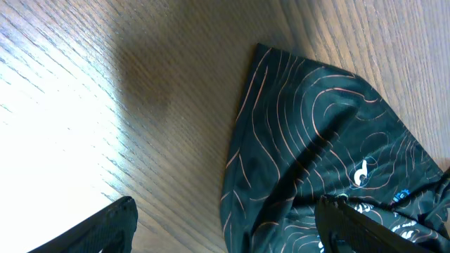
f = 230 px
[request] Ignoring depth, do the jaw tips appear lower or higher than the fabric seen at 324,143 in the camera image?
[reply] lower
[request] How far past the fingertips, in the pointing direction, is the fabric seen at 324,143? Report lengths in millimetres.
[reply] 119 millimetres
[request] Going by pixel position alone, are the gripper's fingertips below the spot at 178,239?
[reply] no
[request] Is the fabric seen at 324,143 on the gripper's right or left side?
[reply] right
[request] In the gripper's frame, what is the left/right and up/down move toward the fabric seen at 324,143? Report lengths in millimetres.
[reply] right: 94 millimetres, down: 38 millimetres
